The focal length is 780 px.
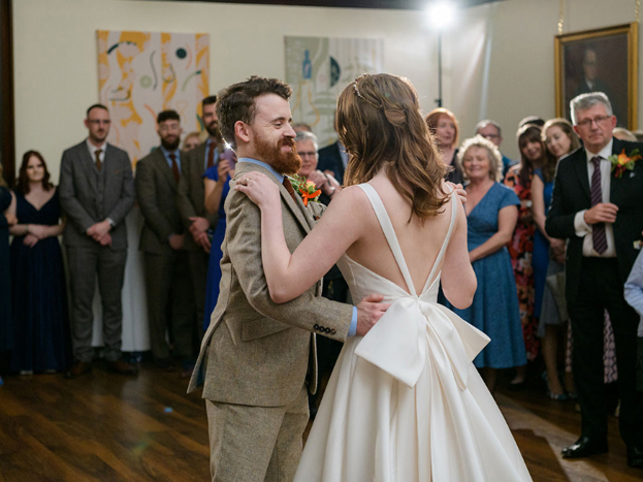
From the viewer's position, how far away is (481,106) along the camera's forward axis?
7799 mm

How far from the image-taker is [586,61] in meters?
6.66

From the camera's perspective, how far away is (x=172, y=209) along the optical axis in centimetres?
652

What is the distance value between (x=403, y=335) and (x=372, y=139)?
50 cm

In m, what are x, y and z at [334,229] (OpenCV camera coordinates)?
(0.03, -0.03, 1.89)

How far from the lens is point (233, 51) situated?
736cm

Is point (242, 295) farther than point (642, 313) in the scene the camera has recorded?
No

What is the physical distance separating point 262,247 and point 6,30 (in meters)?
5.75

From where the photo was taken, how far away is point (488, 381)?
507 centimetres

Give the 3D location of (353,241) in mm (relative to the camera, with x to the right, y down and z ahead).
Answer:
(79, 0, 1926)

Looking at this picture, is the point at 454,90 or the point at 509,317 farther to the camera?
the point at 454,90

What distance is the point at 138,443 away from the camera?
4289mm

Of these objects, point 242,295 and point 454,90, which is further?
point 454,90

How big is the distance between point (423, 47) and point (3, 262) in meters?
4.54

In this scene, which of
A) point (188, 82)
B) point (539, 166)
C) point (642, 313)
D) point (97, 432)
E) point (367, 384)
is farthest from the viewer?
point (188, 82)

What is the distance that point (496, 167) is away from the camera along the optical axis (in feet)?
16.6

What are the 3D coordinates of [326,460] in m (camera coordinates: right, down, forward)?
(0.01, 0.54, 1.94)

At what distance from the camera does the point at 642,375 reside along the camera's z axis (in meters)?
3.59

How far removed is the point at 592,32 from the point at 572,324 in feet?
11.5

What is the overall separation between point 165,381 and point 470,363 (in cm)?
423

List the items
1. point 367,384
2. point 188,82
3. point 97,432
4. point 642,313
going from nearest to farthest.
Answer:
1. point 367,384
2. point 642,313
3. point 97,432
4. point 188,82

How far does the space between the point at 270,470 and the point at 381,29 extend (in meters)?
6.26

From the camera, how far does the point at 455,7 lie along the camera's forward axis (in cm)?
784
